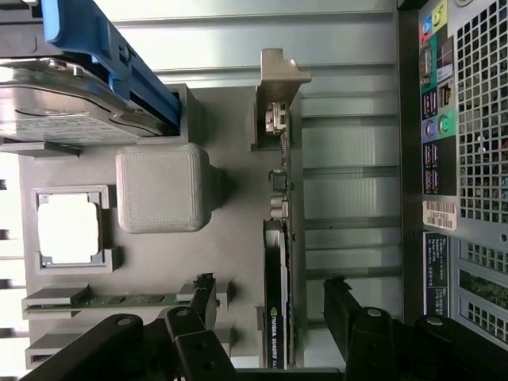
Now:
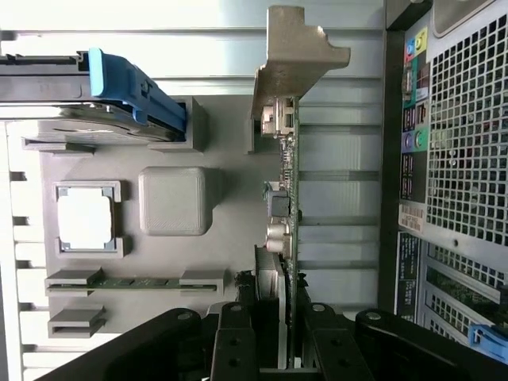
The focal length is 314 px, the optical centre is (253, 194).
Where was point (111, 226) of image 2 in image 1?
[98, 236]
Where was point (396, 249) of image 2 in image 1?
[422, 252]
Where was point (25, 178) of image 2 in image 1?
[4, 187]
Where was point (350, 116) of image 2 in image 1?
[361, 106]
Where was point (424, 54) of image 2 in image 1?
[444, 29]
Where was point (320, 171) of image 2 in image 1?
[331, 167]
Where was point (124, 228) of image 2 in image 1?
[113, 238]
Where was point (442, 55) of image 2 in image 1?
[469, 23]
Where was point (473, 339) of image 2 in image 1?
out of view
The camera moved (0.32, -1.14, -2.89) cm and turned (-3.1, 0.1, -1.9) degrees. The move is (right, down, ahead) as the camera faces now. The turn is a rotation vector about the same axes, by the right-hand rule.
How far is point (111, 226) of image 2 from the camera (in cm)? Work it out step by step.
In image 1: (98, 236)
Lens distortion: small
Corrected for the turn = (98, 236) rotated by (3.1, -0.1, 1.9) degrees = (97, 214)
Shift in x = 97 - 111 = -14 px
Pixels from centre = 97 - 253 = -156 px
Depth = (focal length * move right - pixels from centre * move ahead) / shift = (314 * 0.32 - (-156) * (-2.89)) / (-14) = (100.48 - 450.84) / (-14) = -350.36 / (-14) = 25.0 cm
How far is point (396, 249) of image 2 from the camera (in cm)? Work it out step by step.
In image 1: (422, 252)
Lens distortion: small
Corrected for the turn = (422, 252) rotated by (3.1, -0.1, 1.9) degrees = (418, 240)
Shift in x = 418 - 396 = 22 px
Pixels from centre = 418 - 253 = 165 px
Depth = (focal length * move right - pixels from centre * move ahead) / shift = (314 * 0.32 - 165 * (-2.89)) / 22 = (100.48 - (-476.85)) / 22 = 577.33 / 22 = 26.2 cm
